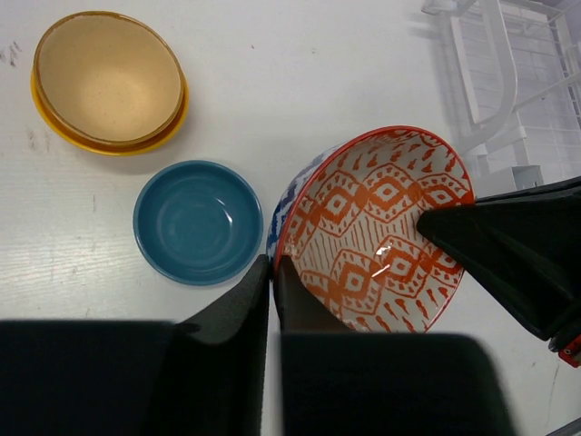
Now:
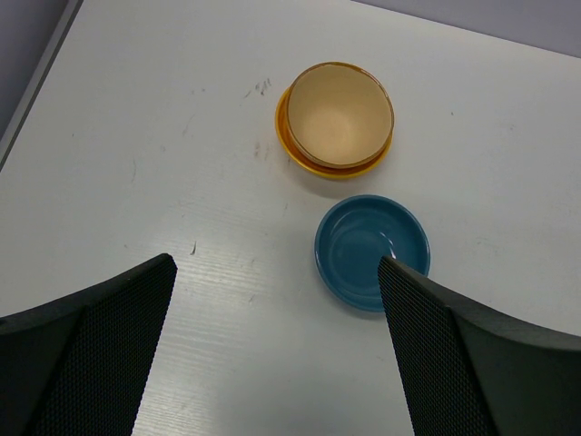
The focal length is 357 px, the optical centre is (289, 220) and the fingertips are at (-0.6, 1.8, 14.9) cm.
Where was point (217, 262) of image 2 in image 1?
[27, 290]
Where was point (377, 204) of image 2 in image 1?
[193, 169]
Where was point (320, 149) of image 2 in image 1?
[111, 122]
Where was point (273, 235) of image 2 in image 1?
[89, 236]
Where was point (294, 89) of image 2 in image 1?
[41, 60]
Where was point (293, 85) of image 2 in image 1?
[38, 55]
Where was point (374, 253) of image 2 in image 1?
[208, 219]
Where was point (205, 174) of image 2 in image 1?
out of view
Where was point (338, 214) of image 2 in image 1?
[153, 193]
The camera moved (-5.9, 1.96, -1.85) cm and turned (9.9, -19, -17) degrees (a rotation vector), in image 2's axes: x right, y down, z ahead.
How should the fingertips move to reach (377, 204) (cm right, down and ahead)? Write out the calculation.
In image 1: (193, 169)
Lens distortion: small
Corrected for the turn = (193, 169) rotated by (-9.9, 19, 17) degrees = (322, 224)
Parallax in x = 322 - 377 = -55 px
Pixels from centre = 322 - 289 = 33 px
Depth = (focal length * move right - pixels from centre * move ahead) / parallax = (357 * (-5.9) - 33 * (-1.85)) / (-55) = (-2106.3 - (-61.05)) / (-55) = -2045.25 / (-55) = 37.2 cm
Right of the camera = (x - centre x) * depth / focal length = (377 - 289) * 37.2 / 357 = 9.2 cm
Down from the camera = (y - centre y) * depth / focal length = (204 - 220) * 37.2 / 357 = -1.7 cm
Offset = (right, down, depth) - fingertips = (9.2, -1.7, 37.2) - (-0.6, 1.8, 14.9) = (9.8, -3.5, 22.3) cm
Is that point where the fingertips would close? no
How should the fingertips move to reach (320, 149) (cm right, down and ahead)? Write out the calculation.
In image 1: (111, 122)
Lens distortion: small
Corrected for the turn = (111, 122) rotated by (-9.9, 19, 17) degrees = (267, 166)
Parallax in x = 267 - 320 = -53 px
Pixels from centre = 267 - 289 = -22 px
Depth = (focal length * move right - pixels from centre * move ahead) / parallax = (357 * (-5.9) - (-22) * (-1.85)) / (-53) = (-2106.3 - 40.7) / (-53) = -2147 / (-53) = 40.5 cm
Right of the camera = (x - centre x) * depth / focal length = (320 - 289) * 40.5 / 357 = 3.5 cm
Down from the camera = (y - centre y) * depth / focal length = (149 - 220) * 40.5 / 357 = -8.1 cm
Offset = (right, down, depth) - fingertips = (3.5, -8.1, 40.5) - (-0.6, 1.8, 14.9) = (4.1, -9.9, 25.6) cm
Is that point where the fingertips would close? no
